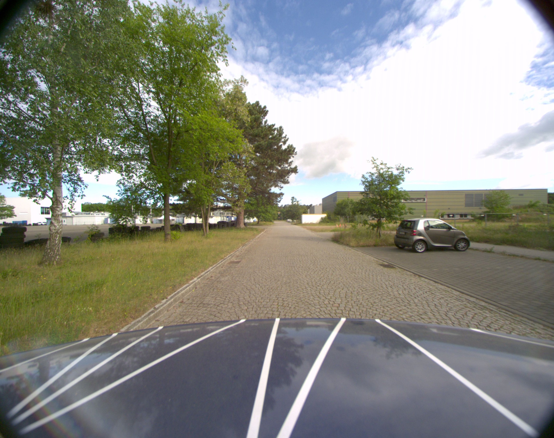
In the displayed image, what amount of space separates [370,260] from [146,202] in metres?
11.9

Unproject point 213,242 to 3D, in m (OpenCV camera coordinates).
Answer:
(-3.47, 1.12, 10.41)

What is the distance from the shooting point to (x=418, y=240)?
8.82 m

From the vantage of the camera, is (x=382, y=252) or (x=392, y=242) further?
(x=392, y=242)

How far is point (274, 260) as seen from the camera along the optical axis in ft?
26.2

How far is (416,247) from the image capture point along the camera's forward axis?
8.66 m

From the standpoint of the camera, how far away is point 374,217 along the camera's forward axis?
12367mm

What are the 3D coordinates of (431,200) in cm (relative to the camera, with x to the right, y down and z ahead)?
(4980, -666, 6325)

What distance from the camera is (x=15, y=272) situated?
5.27 m

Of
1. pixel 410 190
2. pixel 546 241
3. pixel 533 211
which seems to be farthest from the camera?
pixel 410 190

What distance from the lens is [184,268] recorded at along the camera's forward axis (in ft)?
19.3

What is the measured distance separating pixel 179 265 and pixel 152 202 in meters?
7.01

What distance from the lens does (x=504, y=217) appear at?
149 ft

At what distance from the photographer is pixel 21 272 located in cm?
527

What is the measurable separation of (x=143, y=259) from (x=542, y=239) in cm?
1728

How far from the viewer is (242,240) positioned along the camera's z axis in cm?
1362

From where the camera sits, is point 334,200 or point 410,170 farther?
point 334,200

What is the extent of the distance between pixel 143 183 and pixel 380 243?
44.9ft

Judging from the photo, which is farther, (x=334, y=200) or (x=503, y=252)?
(x=334, y=200)

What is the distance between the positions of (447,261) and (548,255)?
4118 millimetres

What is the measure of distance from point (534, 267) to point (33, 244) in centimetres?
1892

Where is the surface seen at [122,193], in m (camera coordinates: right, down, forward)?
(-9.40, -1.64, 11.72)

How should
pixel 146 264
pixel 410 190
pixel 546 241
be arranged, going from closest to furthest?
1. pixel 146 264
2. pixel 546 241
3. pixel 410 190
